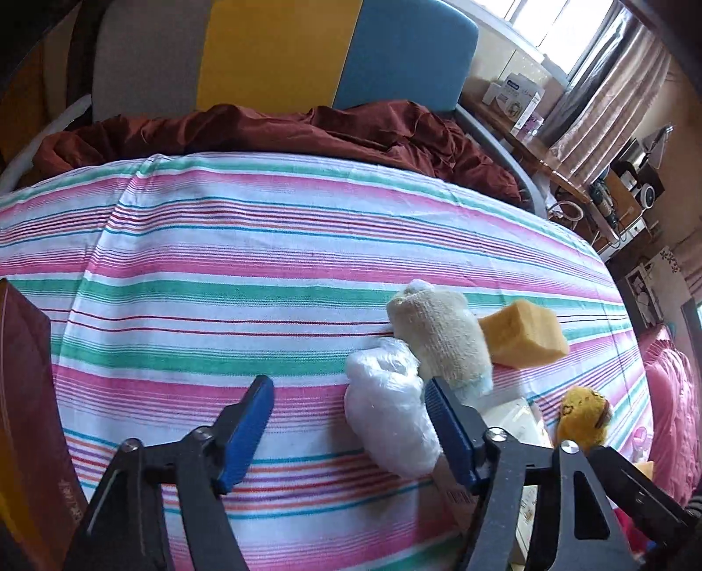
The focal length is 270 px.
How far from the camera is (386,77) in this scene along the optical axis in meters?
0.532

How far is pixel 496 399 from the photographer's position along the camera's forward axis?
177 millimetres

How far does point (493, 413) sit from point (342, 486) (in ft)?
0.297

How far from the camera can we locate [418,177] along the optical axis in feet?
0.945

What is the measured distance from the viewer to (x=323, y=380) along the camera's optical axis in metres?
0.149

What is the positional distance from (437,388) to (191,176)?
24.5 centimetres

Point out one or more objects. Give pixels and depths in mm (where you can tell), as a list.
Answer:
- cream sock [443,338]: 140 mm
- striped bedspread [220,272]: 159 mm
- chair [281,53]

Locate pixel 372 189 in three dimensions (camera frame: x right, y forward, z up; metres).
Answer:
(0.023, 0.244, 0.114)

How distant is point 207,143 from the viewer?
0.702 ft

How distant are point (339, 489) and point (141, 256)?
0.644 feet

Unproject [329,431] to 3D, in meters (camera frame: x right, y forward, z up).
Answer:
(-0.011, 0.135, -0.067)

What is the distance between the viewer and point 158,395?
0.375 ft

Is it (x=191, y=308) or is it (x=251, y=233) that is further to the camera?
(x=251, y=233)

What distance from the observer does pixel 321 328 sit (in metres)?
0.163

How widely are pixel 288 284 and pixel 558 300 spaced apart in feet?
1.064

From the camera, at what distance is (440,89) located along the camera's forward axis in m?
0.572

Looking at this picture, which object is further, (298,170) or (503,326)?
(298,170)
